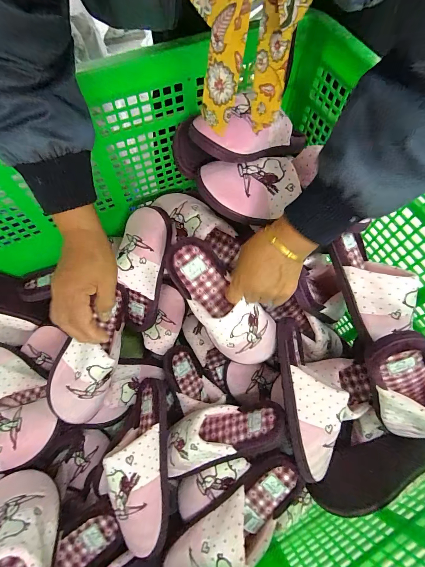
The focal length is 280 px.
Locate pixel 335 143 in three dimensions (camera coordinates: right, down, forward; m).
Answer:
(0.123, -0.140, 0.282)

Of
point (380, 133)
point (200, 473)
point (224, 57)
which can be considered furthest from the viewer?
point (200, 473)

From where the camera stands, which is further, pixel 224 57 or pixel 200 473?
pixel 200 473

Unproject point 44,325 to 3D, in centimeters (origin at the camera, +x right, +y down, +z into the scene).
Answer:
(-35.6, 8.9, 59.5)

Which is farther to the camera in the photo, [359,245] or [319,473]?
[359,245]

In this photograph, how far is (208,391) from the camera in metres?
0.583

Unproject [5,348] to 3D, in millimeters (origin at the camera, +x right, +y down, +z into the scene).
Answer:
(-391, 123, 531)

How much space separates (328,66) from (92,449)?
0.803 m

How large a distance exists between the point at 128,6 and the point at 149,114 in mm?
178

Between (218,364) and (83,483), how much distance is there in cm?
35.3

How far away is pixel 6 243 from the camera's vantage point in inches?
19.55

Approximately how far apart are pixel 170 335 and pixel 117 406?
0.182m

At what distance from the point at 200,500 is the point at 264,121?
0.534 m

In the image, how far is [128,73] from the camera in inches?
14.56

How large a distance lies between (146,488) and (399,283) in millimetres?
474

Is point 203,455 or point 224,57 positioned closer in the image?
point 224,57

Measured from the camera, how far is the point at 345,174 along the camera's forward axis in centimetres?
27.0

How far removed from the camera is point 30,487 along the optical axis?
42.9 cm

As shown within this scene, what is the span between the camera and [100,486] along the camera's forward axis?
47.3 cm

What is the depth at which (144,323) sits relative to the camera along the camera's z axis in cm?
56.8

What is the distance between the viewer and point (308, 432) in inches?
15.98

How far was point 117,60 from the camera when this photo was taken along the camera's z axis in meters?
0.355

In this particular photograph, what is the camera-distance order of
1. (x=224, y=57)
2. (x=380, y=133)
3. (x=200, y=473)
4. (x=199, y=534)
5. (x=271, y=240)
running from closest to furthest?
(x=224, y=57) → (x=380, y=133) → (x=271, y=240) → (x=199, y=534) → (x=200, y=473)
